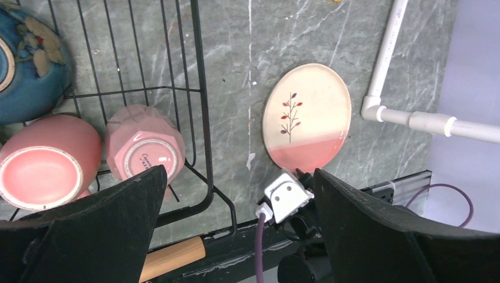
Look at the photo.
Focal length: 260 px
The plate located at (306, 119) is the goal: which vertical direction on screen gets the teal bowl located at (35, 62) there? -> down
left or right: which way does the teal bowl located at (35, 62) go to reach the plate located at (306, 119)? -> right
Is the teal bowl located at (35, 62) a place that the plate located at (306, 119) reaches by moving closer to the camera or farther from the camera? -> closer
